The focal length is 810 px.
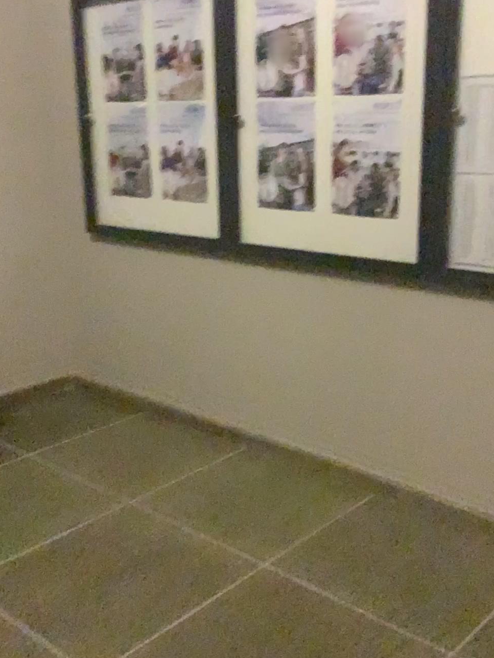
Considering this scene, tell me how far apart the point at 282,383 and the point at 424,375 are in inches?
27.6

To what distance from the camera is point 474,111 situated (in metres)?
2.59

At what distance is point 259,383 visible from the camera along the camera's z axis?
11.6 ft

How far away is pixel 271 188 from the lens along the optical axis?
3.28 meters

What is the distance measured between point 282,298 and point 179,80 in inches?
41.8

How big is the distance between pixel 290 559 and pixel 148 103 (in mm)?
2113

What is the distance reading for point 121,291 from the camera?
4070 mm

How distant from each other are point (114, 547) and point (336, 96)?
178cm

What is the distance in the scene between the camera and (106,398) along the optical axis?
4.13 meters

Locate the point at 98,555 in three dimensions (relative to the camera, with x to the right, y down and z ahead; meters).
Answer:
(-0.49, 0.74, 2.71)

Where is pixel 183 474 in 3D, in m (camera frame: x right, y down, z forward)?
(-0.25, 0.58, 3.27)

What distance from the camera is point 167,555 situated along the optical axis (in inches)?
106

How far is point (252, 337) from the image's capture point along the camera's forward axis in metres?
3.51

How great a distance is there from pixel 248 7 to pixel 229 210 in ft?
2.70

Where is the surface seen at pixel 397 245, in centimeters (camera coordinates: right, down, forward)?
(55, -30, 292)

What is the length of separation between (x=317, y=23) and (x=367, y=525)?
1.82 m

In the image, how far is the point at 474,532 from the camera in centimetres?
280

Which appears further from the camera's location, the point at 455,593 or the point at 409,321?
the point at 409,321

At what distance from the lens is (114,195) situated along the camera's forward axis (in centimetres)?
395
